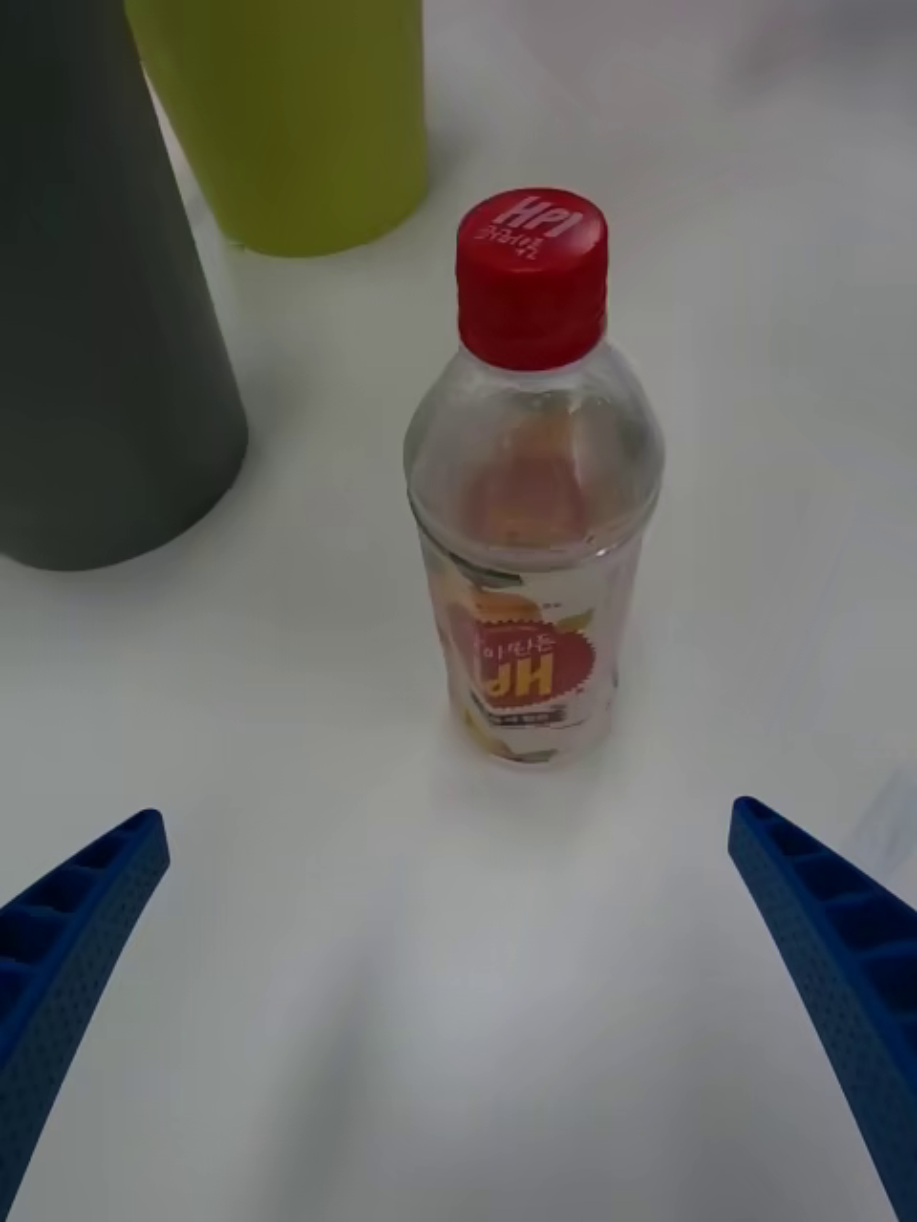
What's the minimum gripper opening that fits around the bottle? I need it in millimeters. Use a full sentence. The bottle measures 66mm across.
